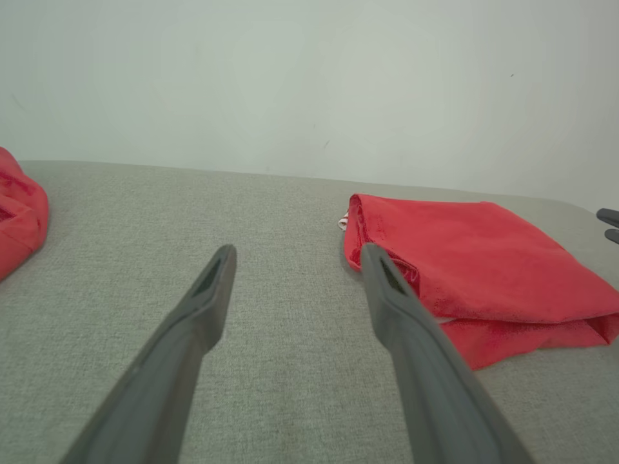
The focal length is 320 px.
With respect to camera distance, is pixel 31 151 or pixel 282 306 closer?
pixel 282 306

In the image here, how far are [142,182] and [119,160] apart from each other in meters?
0.320

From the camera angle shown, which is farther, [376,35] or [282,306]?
[376,35]

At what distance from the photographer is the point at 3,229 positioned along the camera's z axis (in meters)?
0.213

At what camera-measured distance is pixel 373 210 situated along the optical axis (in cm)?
30.0

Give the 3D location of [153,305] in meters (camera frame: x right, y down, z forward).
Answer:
(-0.105, 0.050, 0.211)

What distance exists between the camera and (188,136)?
0.611 metres

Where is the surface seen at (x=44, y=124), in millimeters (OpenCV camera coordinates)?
(-488, -199, 549)

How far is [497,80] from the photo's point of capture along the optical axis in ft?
2.172

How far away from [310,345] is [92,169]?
356mm

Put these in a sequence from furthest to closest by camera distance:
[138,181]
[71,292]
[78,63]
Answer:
[78,63], [138,181], [71,292]

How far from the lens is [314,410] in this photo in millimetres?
175

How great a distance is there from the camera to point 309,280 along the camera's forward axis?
0.255m

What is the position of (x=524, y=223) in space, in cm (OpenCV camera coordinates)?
(20.7, -0.9, 31.5)

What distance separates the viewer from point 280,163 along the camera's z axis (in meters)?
0.676

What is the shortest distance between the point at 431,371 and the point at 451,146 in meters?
0.754

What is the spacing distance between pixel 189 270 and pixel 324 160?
499 millimetres

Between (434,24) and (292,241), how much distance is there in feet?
1.805

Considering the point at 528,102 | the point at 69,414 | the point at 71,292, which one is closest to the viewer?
the point at 69,414

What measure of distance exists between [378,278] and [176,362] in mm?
55

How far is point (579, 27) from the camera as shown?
63.1 centimetres

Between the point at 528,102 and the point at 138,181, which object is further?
the point at 528,102

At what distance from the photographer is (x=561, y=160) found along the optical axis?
797mm
